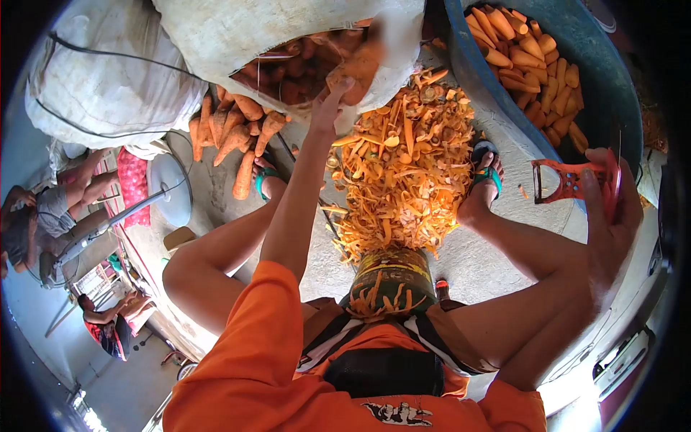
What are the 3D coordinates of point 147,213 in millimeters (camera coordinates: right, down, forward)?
(-1228, -20, 1048)

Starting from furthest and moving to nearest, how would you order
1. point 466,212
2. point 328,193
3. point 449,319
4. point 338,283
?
point 338,283
point 328,193
point 466,212
point 449,319

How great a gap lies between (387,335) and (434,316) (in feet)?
0.343

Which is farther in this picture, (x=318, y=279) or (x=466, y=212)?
(x=318, y=279)

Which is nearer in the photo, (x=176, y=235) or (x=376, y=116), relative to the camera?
(x=376, y=116)

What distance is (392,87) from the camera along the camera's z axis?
470mm

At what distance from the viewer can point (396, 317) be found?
1.491ft

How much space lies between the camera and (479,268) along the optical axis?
0.675m

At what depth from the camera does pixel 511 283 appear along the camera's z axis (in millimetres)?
656

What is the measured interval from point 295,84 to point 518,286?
1.063m

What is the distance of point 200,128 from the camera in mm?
688

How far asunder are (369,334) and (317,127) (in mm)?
400

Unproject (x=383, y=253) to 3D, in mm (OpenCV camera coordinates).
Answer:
(140, 112, 654)

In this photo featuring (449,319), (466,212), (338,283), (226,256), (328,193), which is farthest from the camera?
(338,283)

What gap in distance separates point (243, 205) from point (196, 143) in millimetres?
328

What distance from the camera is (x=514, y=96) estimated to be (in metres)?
0.393

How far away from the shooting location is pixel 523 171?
0.521 meters

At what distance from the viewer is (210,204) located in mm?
892

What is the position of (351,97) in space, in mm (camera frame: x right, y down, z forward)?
(26, -221, 371)

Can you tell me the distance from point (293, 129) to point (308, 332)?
0.584 meters

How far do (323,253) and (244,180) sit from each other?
395 millimetres

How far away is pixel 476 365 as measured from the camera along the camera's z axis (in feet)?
0.869

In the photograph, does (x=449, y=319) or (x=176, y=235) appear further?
(x=176, y=235)
